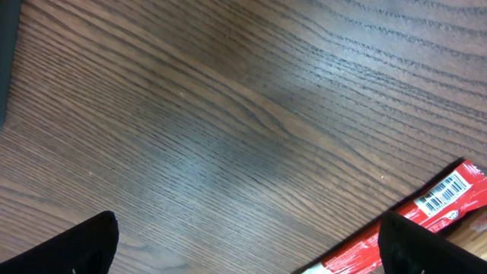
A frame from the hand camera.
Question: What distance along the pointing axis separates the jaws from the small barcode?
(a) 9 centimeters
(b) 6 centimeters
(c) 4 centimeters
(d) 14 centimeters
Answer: (b) 6 centimeters

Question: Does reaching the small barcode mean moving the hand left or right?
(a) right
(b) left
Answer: (a) right

